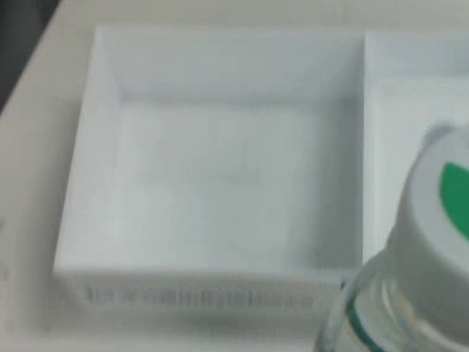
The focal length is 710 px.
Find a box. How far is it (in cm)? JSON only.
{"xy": [225, 189], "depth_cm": 53.6}
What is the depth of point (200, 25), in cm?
60.1
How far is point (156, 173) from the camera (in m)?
0.54
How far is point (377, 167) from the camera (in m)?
0.49
